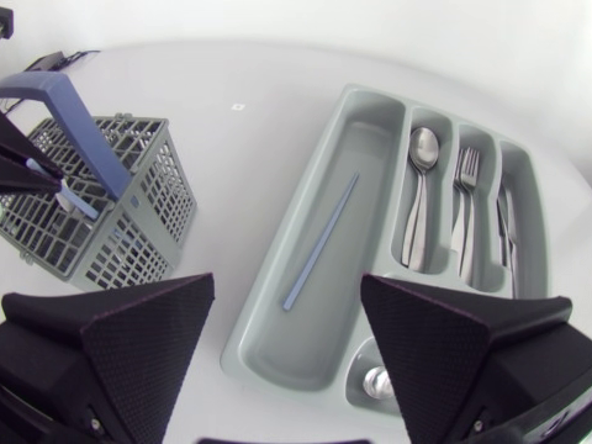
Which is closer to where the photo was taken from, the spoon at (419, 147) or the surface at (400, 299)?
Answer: the surface at (400, 299)
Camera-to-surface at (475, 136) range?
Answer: 30.6 centimetres
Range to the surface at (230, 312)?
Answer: 23.9 centimetres
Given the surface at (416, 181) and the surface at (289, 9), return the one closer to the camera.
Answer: the surface at (416, 181)
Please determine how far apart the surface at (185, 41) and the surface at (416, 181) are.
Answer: 66.8 centimetres
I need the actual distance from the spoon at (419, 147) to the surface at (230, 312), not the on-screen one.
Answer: 28.9 centimetres
